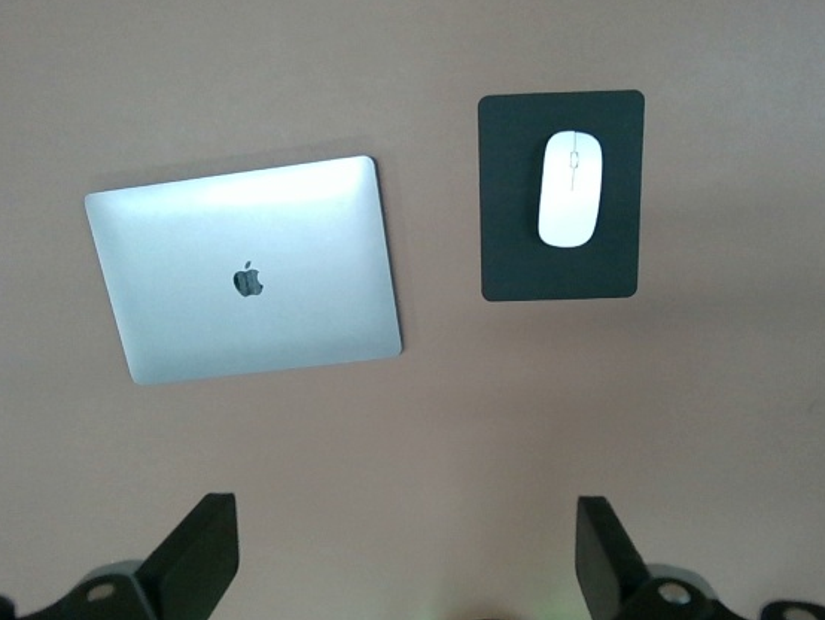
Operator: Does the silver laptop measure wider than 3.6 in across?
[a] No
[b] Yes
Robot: b
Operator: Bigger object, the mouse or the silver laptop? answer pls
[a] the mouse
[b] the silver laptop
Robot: b
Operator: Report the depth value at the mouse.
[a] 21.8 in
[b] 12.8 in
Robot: a
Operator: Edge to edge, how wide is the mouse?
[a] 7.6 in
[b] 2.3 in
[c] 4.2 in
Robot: b
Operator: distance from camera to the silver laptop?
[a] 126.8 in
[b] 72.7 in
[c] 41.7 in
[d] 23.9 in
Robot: d
